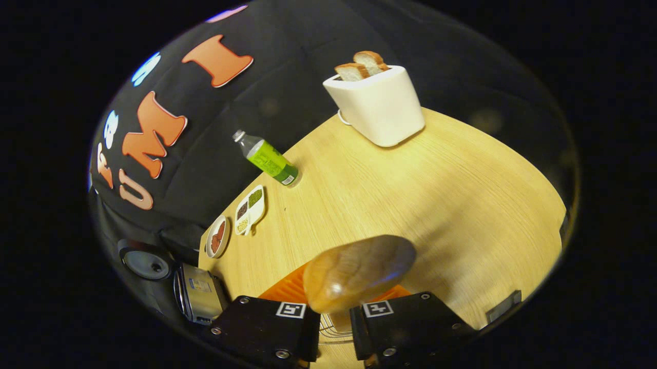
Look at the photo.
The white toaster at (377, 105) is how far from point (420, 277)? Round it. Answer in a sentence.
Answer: Point (420, 277) and the white toaster at (377, 105) sit about 28 cm from each other.
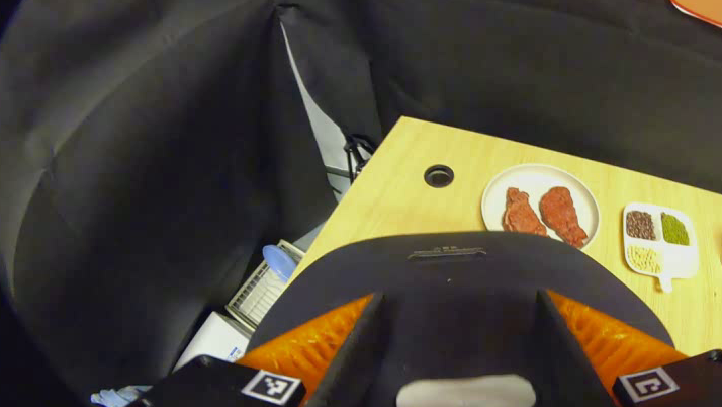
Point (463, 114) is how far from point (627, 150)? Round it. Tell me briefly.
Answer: Point (627, 150) and point (463, 114) sit about 37 cm from each other.
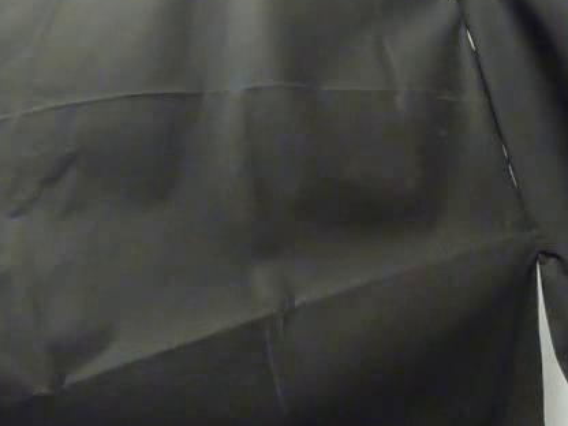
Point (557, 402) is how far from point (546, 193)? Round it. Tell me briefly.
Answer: Point (546, 193) and point (557, 402) sit about 71 cm from each other.
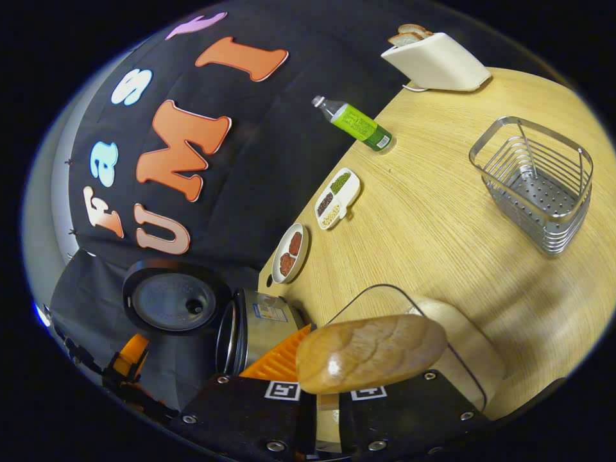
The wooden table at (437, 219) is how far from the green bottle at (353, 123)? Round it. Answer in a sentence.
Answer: The green bottle at (353, 123) and the wooden table at (437, 219) sit about 27 cm from each other.
